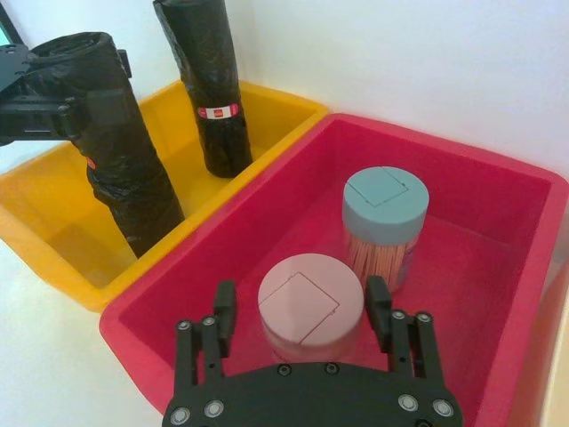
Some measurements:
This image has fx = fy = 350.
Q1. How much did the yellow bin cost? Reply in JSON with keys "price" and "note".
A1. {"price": null, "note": "The photo can't show what the yellow bin cost."}

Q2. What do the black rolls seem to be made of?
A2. They seem to be made of thin plastic, like rolled-up bags.

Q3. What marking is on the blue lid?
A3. It has a square outline, turned like a diamond, on its top.

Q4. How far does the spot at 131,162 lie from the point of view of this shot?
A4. 23.3 cm

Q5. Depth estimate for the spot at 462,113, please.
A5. 24.7 cm

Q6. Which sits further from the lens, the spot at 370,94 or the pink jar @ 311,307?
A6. The spot at 370,94

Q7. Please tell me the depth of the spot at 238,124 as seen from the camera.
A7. 31.1 cm

